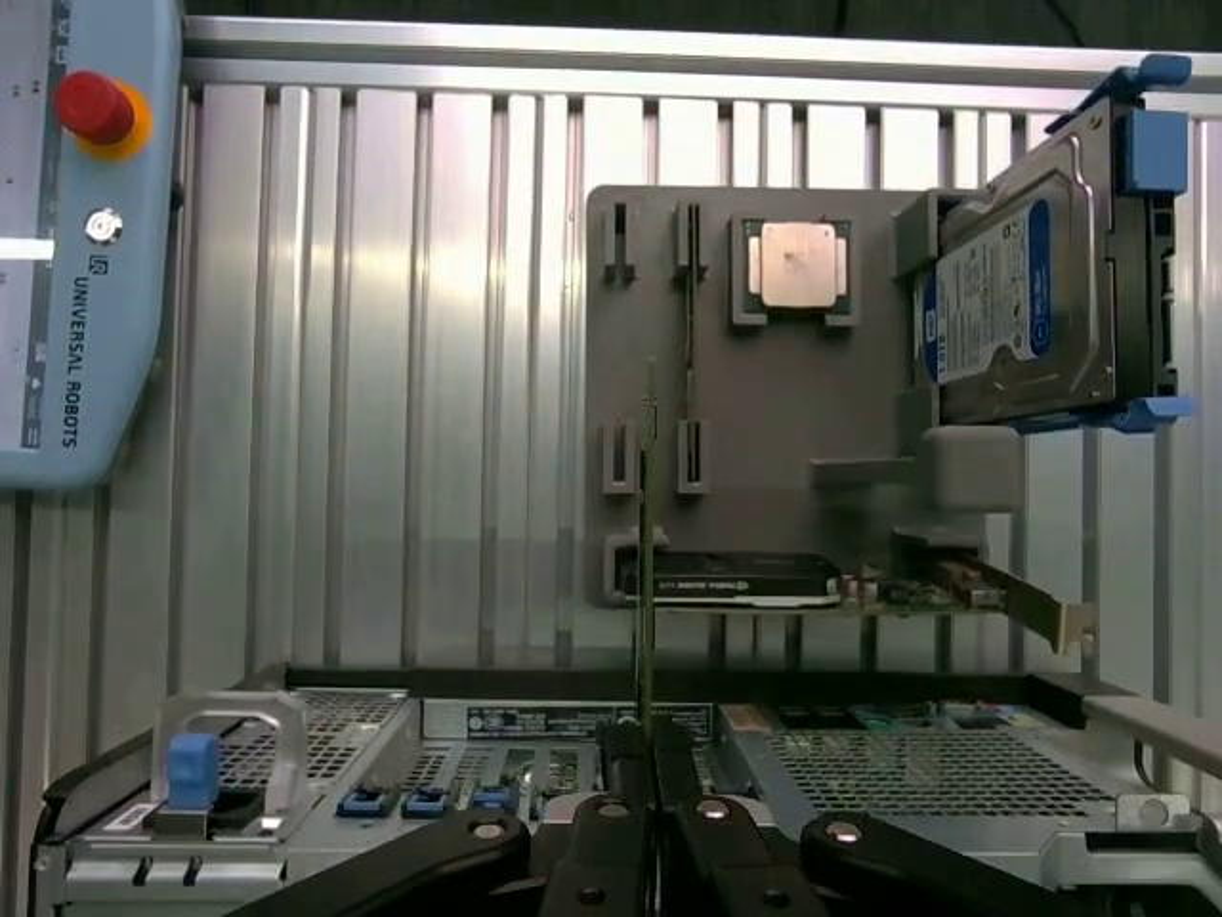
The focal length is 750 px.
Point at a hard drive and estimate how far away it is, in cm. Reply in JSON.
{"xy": [1045, 295], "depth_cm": 27.4}
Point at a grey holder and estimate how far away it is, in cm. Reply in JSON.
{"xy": [277, 707], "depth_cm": 25.0}
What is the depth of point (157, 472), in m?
0.382
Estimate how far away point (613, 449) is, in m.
0.370
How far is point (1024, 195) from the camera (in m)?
0.287
